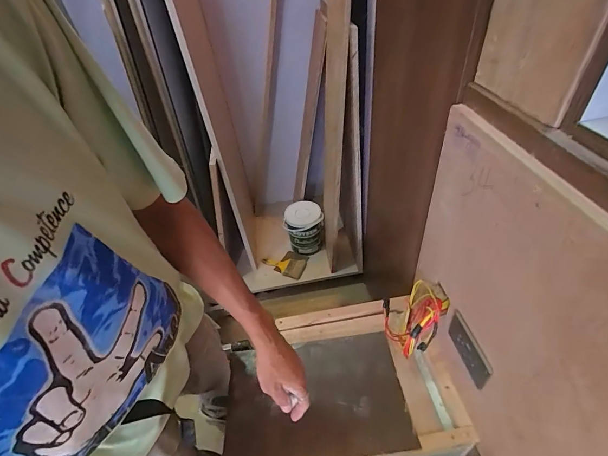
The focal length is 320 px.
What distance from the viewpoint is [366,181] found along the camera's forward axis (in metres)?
1.32

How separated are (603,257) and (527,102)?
0.696ft

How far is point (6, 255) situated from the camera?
0.18 m

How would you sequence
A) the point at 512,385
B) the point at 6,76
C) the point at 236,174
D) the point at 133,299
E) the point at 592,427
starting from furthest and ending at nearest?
the point at 236,174 → the point at 512,385 → the point at 592,427 → the point at 133,299 → the point at 6,76

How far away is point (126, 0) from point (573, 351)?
3.861 ft

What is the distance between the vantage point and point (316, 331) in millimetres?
869

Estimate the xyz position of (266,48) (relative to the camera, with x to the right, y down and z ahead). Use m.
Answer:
(-0.166, -0.793, 1.428)

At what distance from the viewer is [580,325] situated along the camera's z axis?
357 mm

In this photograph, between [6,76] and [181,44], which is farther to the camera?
[181,44]

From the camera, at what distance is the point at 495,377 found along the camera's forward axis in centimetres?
56.7

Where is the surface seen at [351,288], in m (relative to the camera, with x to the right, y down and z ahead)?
(0.239, 0.303, 1.611)

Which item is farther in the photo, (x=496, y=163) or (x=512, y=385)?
(x=512, y=385)

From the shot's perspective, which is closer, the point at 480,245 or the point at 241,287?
the point at 241,287

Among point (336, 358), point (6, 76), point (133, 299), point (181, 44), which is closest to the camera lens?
point (6, 76)

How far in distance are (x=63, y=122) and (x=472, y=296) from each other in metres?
0.65

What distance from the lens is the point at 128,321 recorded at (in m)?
0.28

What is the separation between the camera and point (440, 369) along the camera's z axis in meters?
0.75

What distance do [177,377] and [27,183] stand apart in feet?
1.31

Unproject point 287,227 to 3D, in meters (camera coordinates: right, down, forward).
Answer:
(-0.081, -0.001, 1.583)

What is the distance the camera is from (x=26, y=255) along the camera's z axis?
0.620 feet

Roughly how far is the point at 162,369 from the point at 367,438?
1.480ft

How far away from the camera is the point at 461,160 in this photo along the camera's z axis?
54.3cm

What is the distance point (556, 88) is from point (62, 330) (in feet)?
1.75
